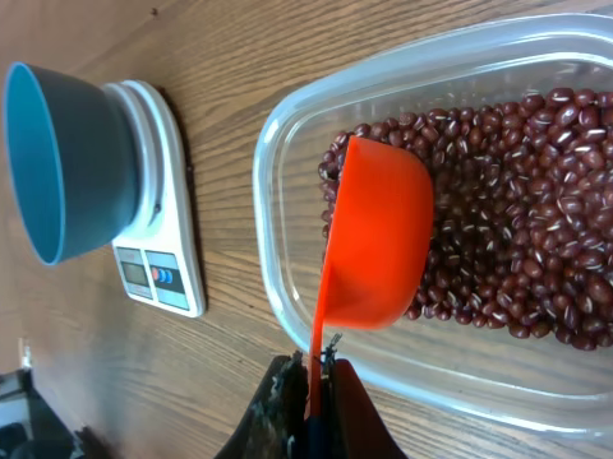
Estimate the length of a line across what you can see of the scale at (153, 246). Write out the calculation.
Actual span ≈ 21.4 cm
Edge pixels: (131, 81), (163, 308)
Span in the image = √((163 - 131)² + (308 - 81)²) = 229 px
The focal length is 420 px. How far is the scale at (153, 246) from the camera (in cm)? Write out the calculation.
Depth = focal length × actual span / span in the image = 420 × 21.4 / 229 = 39.2 cm
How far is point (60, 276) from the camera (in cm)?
71.0
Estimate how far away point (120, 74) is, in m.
0.437
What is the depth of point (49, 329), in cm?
82.4
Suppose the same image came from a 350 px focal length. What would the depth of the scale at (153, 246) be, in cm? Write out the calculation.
Depth = focal length × actual span / span in the image = 350 × 21.4 / 229 = 32.7 cm
